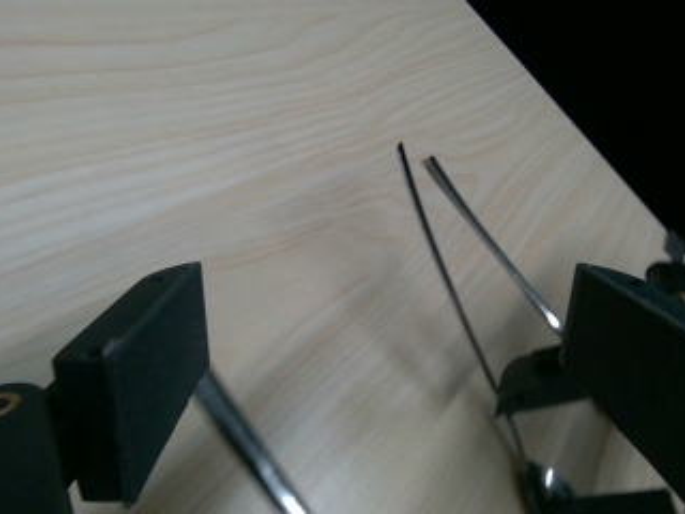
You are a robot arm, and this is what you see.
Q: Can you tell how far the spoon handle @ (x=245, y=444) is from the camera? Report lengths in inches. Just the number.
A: 5.4
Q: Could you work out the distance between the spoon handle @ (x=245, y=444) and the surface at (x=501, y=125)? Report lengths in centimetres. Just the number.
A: 30.1
